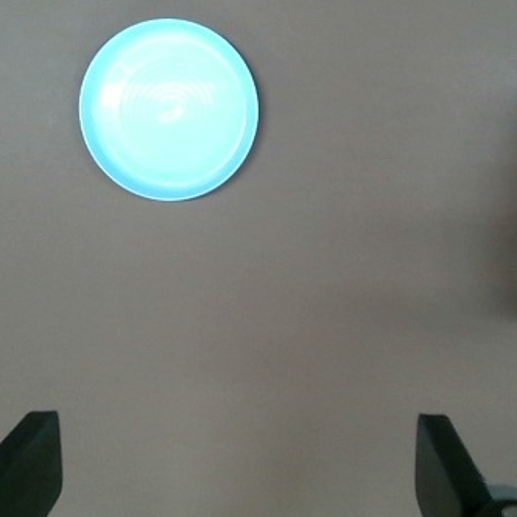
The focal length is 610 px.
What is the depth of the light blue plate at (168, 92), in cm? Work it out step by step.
True span ≈ 18.4 cm
Edges: (168, 19), (168, 200)
Apparent span = 200 - 19 = 181 px
Depth = focal length × true span / apparent span = 610 × 18.4 / 181 = 62.0 cm
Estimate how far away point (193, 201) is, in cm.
64.9
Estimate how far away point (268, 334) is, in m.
0.668
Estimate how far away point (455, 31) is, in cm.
62.4
